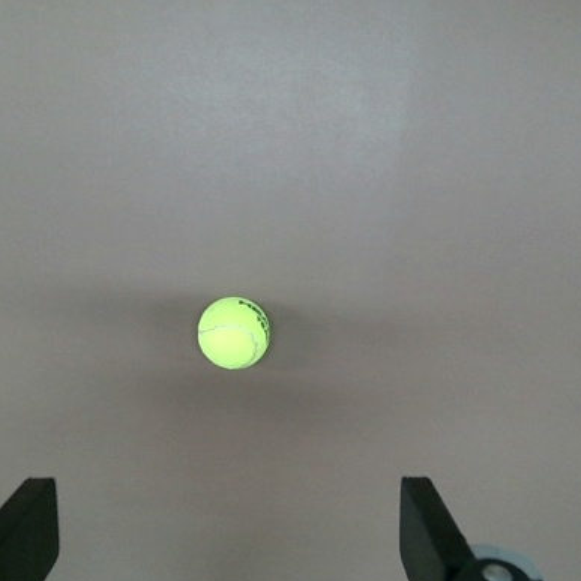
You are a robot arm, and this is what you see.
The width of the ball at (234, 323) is 6 cm.
